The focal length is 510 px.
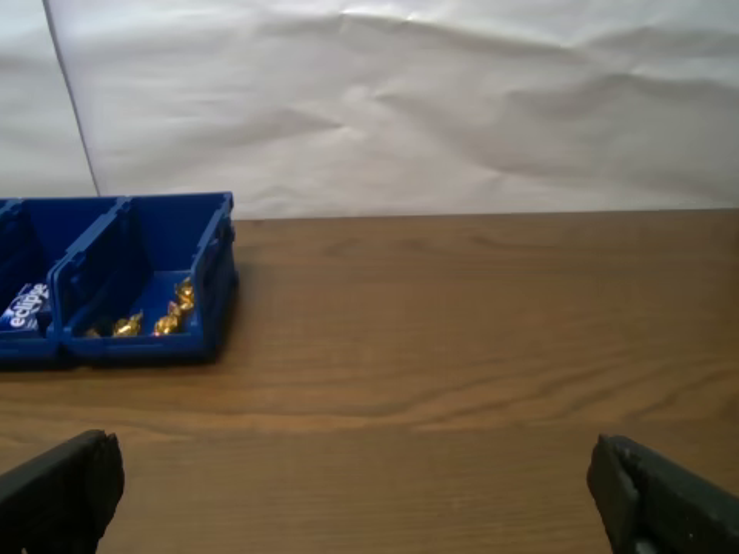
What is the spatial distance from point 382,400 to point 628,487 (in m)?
0.269

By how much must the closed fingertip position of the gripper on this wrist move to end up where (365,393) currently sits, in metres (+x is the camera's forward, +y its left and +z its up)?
(0.257, 0.001, -0.051)

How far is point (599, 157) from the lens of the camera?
60.9 cm

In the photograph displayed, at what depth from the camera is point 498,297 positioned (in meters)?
0.467

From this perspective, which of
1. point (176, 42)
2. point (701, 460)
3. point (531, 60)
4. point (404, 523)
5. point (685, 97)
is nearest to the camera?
point (404, 523)

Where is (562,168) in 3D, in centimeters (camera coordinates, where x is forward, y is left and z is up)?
(61.1, -23.2, 13.1)

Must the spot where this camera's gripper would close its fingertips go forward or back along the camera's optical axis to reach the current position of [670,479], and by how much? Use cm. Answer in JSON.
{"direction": "back", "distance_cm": 2.2}

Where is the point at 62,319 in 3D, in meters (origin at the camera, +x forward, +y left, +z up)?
(0.344, 0.213, -0.029)

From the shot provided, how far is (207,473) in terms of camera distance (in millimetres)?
295

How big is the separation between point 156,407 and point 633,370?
347 millimetres

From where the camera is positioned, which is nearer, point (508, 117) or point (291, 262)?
point (291, 262)

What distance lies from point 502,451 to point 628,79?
18.27 inches

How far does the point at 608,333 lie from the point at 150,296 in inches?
15.80

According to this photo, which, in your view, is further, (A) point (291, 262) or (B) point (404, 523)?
(A) point (291, 262)

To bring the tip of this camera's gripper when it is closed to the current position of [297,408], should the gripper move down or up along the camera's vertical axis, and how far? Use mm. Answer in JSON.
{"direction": "down", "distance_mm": 58}

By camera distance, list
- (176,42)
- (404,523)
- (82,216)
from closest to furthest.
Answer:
(404,523), (82,216), (176,42)

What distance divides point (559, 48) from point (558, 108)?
0.063 meters

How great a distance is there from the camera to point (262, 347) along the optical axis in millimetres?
401

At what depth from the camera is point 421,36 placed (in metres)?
0.524

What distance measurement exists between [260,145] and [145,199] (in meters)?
0.156

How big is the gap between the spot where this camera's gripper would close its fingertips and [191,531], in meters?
0.215

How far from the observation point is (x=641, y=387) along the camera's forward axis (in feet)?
1.190

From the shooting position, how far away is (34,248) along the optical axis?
46.3cm

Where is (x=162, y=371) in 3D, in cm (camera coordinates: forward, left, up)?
(37.5, 15.6, -7.1)

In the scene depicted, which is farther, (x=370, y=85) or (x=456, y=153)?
(x=456, y=153)

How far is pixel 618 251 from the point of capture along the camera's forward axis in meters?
0.549

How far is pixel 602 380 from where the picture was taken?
367 millimetres
